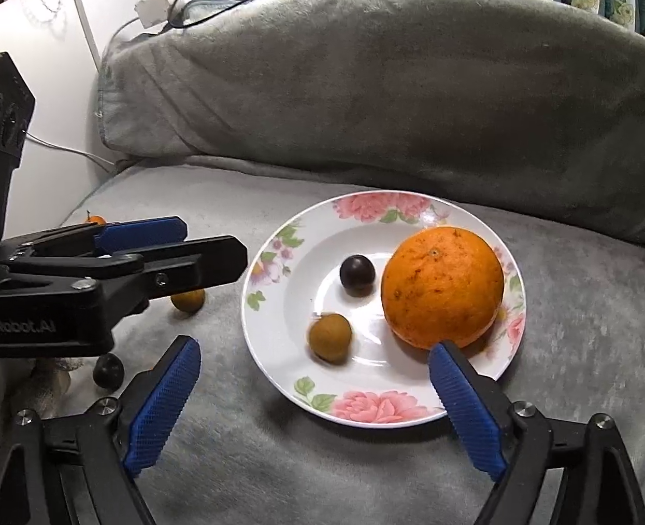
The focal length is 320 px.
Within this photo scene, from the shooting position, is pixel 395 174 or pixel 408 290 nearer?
pixel 408 290

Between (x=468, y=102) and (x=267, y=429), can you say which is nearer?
(x=267, y=429)

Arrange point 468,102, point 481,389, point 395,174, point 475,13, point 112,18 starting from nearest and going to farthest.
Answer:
point 481,389
point 475,13
point 468,102
point 395,174
point 112,18

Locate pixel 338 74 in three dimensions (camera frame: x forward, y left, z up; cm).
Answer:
(23.2, -1.4, 15.5)

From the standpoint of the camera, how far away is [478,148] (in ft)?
0.765

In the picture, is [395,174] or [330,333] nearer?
[330,333]

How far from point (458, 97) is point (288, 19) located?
6.13 inches

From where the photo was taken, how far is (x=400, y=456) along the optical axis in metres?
0.143

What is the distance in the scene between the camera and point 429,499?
0.402 feet

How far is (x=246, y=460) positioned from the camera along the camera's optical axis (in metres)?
0.150

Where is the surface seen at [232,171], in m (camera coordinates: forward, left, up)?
(0.375, 0.112, 0.112)

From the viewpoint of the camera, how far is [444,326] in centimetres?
14.7

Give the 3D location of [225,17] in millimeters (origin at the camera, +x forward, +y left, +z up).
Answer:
(238, 95, 243)

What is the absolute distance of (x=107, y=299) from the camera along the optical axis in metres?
0.069

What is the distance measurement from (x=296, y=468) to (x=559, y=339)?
0.185 m

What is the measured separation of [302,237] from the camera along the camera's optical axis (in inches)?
9.38

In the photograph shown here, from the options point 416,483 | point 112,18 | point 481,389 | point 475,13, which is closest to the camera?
point 481,389

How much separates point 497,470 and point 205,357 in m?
0.194

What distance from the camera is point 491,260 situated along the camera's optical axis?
153 millimetres

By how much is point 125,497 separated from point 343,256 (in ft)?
0.702

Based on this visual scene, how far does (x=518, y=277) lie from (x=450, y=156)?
127mm

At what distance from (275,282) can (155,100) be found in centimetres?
34.2

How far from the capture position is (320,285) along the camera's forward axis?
22.8cm
